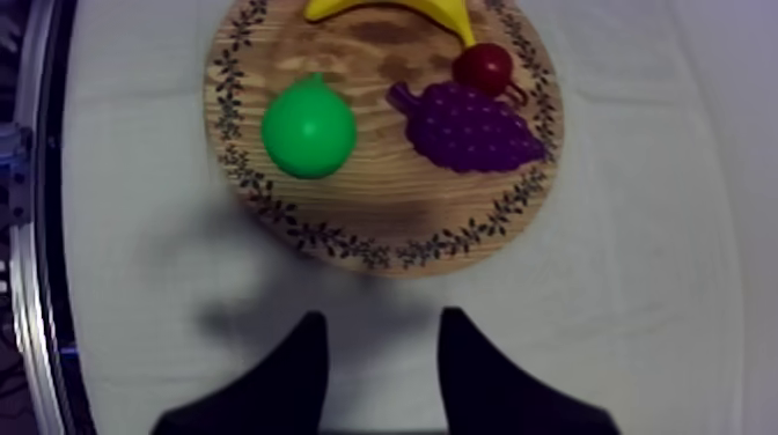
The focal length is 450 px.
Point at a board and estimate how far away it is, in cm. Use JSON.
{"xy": [382, 197], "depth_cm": 33.6}
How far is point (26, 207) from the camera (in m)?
0.268
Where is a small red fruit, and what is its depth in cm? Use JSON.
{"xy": [484, 66], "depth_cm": 33.0}
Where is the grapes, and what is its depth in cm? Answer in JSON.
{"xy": [468, 125], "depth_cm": 31.0}
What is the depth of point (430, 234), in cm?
33.6
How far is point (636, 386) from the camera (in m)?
0.384
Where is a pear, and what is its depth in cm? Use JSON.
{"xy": [309, 126], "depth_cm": 27.3}
